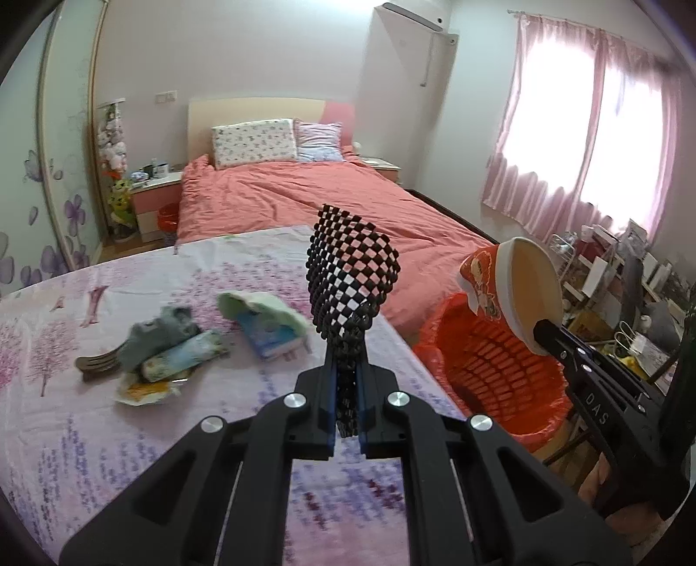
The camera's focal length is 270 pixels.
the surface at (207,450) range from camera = 0.051m.
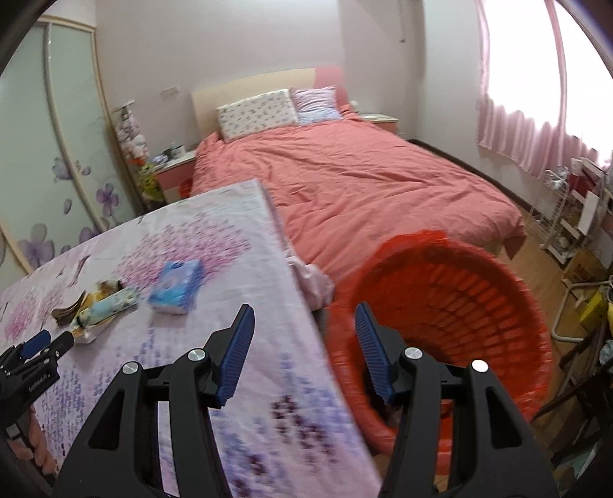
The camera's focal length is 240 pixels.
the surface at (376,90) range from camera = 2.173m.
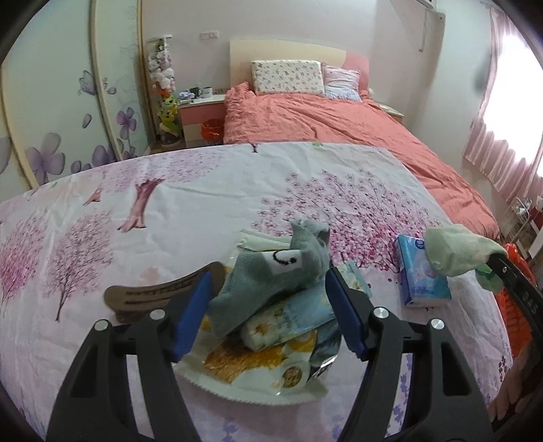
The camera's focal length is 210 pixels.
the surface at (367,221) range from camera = 0.221m.
